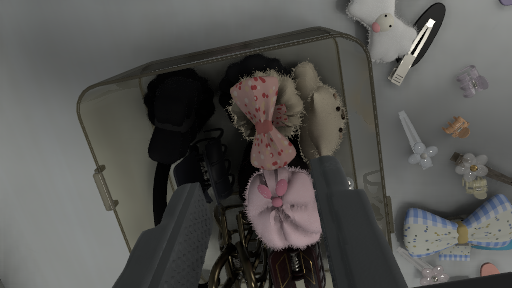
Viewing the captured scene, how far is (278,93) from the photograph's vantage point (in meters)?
0.245

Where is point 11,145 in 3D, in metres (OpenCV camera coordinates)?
(-0.200, 0.001, 0.328)

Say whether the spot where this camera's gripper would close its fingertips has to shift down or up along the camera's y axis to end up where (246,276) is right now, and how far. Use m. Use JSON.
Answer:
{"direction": "down", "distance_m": 0.067}

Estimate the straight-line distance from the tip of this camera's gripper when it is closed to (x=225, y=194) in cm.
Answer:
13.9

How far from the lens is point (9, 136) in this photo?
0.325 meters

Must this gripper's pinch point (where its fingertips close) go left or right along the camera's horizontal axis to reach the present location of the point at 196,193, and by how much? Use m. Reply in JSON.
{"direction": "left", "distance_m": 0.023}

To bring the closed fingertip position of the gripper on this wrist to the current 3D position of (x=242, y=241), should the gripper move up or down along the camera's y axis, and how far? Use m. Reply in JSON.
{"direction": "down", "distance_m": 0.052}

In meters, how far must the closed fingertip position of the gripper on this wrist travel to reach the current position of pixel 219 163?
0.129

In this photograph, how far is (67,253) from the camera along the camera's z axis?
0.364 metres

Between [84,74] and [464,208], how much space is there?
0.319m

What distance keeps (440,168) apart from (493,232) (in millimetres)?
62

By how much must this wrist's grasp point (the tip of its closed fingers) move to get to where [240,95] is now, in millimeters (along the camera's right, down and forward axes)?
(-10, -47, 74)

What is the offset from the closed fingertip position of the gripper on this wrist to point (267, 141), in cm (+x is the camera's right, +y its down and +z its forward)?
(0.5, -2.0, 8.0)

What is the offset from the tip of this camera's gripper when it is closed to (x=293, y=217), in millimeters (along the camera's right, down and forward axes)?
(22, 26, 91)

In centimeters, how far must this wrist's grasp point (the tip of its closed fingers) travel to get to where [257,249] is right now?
15.9

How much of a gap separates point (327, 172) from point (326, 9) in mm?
179

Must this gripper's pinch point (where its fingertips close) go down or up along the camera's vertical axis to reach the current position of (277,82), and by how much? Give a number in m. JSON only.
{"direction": "up", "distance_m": 0.054}

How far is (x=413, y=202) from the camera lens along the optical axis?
327 mm

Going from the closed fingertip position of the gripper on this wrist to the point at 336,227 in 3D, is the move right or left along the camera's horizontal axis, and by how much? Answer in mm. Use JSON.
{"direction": "right", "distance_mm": 20}

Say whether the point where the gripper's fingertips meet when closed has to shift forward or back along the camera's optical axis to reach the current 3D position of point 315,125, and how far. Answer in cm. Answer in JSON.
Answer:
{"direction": "forward", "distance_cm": 10.7}
